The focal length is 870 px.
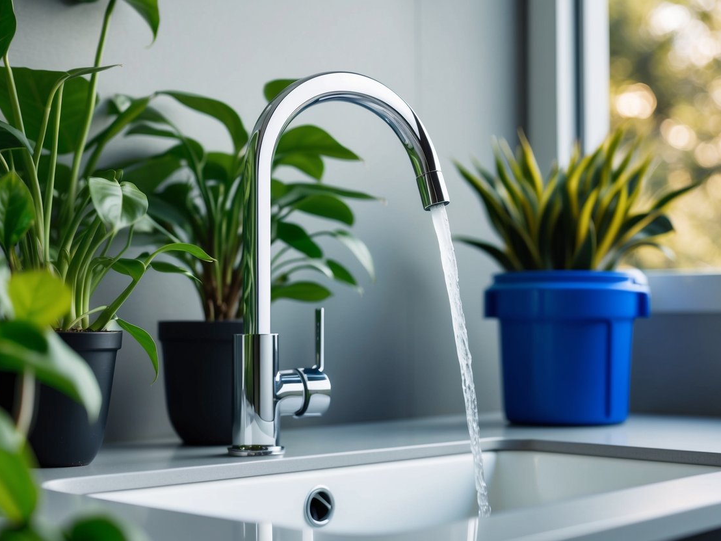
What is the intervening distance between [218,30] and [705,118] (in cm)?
118

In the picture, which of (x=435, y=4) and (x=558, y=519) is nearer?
(x=558, y=519)

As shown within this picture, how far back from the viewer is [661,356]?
1.32 m

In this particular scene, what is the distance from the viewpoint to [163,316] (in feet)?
3.19

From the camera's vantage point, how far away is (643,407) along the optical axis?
1336 millimetres

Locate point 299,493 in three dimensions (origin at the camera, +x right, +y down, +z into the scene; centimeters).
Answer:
(-5, 20, 78)

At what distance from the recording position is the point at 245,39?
1.06 metres

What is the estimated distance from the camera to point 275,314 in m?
1.07

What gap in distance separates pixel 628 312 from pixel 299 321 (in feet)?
1.37

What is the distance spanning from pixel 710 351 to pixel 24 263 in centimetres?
96

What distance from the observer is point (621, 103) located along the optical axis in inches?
74.6

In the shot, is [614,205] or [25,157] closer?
[25,157]

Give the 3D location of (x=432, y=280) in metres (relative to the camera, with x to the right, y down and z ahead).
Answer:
(0.10, 0.01, 1.26)

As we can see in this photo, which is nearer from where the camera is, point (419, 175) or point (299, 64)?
point (419, 175)

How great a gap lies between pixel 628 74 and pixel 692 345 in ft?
2.47

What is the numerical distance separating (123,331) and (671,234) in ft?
2.46

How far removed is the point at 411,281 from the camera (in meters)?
1.23

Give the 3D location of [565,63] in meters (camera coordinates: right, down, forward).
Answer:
(0.34, -0.34, 1.44)

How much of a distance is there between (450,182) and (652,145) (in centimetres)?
64

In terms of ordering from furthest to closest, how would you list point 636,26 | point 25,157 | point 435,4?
point 636,26, point 435,4, point 25,157

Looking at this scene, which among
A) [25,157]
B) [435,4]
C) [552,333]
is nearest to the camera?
[25,157]

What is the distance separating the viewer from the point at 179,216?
89 cm

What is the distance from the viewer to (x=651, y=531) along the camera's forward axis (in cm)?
46
